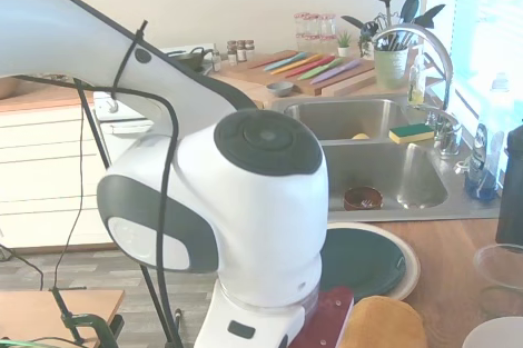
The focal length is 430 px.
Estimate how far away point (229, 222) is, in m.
0.283
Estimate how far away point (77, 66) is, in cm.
37.6
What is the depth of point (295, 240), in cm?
28.5
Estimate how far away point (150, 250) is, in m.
0.314
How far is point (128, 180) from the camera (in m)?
0.294
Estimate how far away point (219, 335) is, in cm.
33.6
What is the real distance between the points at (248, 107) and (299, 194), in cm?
7.3
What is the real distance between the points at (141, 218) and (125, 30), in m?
0.184
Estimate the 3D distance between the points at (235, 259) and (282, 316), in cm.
6.7
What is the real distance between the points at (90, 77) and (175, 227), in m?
0.191
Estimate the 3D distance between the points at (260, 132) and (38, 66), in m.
0.227
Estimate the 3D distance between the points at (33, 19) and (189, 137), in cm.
16.3
